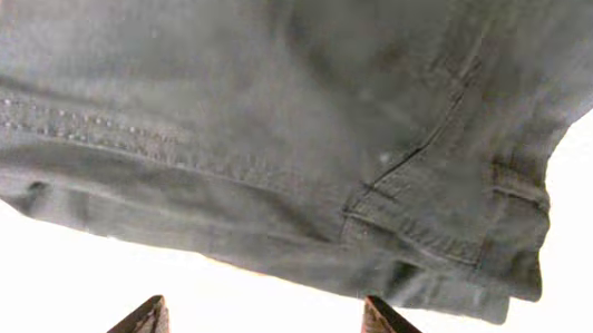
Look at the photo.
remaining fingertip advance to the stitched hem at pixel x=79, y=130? approximately 7.4 cm
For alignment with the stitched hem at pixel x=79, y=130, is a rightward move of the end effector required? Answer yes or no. no
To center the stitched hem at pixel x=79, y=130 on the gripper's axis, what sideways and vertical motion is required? 7.8 cm to the left, then 2.7 cm up
